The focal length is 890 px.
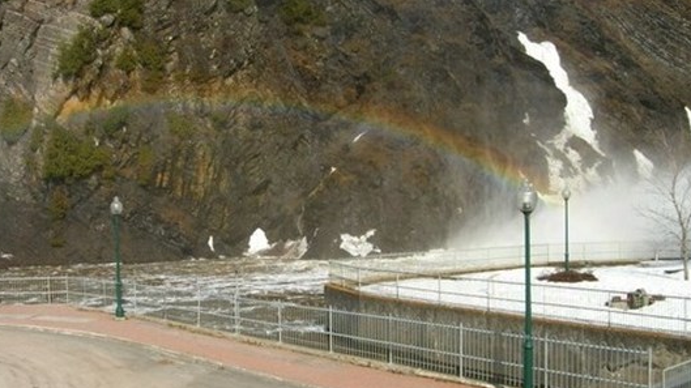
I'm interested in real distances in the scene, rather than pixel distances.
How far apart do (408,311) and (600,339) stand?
6.31 meters

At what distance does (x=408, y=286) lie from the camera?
98.6 ft

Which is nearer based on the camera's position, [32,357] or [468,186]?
[32,357]

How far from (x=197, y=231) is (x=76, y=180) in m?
9.10

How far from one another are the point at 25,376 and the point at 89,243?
43526 millimetres

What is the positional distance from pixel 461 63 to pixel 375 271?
4544 cm

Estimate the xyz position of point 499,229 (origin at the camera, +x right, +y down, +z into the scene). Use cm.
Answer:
(1125, 257, 6523)

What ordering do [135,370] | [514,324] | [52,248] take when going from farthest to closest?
[52,248] > [514,324] > [135,370]

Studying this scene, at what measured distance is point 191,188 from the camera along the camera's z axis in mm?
63747

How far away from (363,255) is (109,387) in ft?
139

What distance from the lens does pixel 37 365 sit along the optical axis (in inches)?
741

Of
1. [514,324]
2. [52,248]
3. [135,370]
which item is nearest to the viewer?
[135,370]

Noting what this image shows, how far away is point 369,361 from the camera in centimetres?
1912

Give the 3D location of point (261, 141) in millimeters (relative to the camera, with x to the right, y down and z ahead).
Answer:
(-6204, -3878, 65839)

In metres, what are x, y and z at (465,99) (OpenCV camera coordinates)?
(9.75, -7.64, 72.32)

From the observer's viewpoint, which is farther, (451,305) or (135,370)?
(451,305)

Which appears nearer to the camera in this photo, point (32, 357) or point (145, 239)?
point (32, 357)

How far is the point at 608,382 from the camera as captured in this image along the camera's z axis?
1832cm

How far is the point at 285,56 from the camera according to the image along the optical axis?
230 feet

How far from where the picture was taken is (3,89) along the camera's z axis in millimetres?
63370

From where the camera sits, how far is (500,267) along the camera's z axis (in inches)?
1551

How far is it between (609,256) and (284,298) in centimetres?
1881

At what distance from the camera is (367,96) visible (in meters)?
69.6
